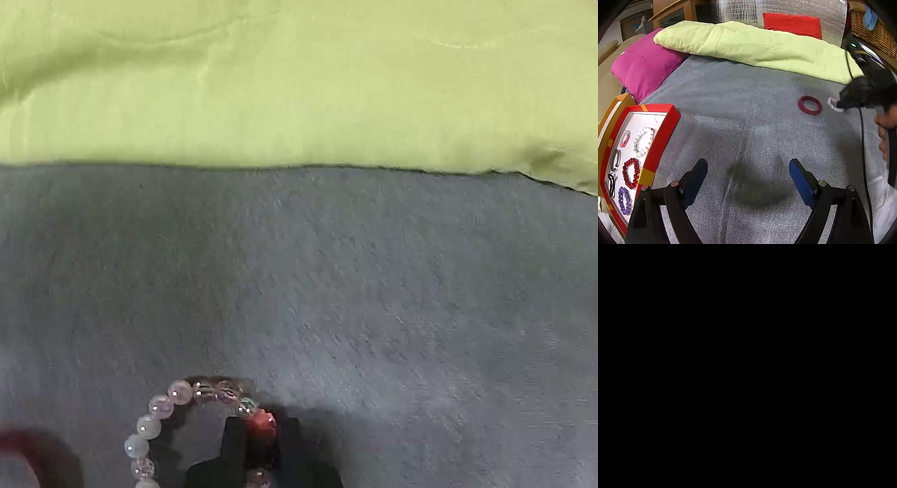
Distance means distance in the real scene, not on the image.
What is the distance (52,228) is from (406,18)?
0.607ft

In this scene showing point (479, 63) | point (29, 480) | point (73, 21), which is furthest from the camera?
point (479, 63)

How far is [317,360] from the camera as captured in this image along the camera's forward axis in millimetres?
132

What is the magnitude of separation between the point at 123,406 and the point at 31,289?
61 mm

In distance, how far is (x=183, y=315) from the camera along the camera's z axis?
134mm

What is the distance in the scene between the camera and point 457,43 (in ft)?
0.551

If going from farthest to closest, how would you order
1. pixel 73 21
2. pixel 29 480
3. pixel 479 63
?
pixel 479 63 > pixel 73 21 > pixel 29 480

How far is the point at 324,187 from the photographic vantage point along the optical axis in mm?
174

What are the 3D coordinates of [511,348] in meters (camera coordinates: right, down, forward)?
(0.089, 0.038, 0.147)

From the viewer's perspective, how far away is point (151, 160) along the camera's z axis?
0.551 feet

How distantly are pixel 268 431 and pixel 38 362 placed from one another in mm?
84

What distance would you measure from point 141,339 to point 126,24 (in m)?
0.131

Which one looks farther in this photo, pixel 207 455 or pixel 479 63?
pixel 479 63

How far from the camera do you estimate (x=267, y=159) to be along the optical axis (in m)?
0.173

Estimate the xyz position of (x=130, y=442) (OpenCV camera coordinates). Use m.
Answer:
(-0.050, 0.058, 0.104)

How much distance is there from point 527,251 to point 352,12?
0.139 m

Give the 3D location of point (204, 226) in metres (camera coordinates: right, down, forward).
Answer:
(-0.036, -0.007, 0.155)

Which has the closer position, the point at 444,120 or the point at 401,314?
the point at 401,314

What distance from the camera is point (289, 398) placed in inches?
4.85

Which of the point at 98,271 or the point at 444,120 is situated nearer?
the point at 98,271

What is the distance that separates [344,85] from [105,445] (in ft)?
0.551

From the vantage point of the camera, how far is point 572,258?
0.183 metres

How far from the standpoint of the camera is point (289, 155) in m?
0.173
